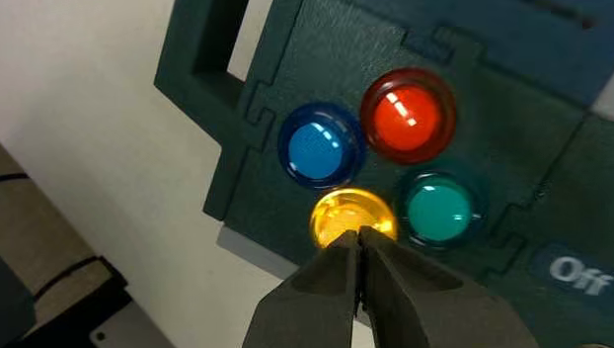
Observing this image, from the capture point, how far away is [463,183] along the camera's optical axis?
0.461 feet

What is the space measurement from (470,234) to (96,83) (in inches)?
10.13

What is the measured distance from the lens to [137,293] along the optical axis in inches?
12.85

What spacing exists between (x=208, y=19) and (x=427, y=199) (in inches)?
4.07

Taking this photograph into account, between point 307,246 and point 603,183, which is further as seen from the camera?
point 307,246

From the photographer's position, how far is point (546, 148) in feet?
0.432

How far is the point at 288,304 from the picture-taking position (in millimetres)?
83

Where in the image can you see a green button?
(439,208)

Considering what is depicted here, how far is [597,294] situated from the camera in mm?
138

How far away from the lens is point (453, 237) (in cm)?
14.2

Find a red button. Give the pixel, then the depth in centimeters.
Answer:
(407,116), 13.6 centimeters

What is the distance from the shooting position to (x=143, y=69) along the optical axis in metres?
0.272

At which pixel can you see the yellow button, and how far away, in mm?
(352, 215), 153 mm

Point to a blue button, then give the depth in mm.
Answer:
[321,145], 148 mm

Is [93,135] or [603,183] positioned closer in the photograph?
[603,183]

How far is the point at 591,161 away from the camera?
0.128m

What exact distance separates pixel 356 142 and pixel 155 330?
46.4 centimetres

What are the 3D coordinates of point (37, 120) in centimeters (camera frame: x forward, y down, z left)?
(31.2, -3.9, 19.4)

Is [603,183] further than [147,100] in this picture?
No

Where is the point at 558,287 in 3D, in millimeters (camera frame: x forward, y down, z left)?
(142, 40, -88)

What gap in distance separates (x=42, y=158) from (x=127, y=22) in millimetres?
129
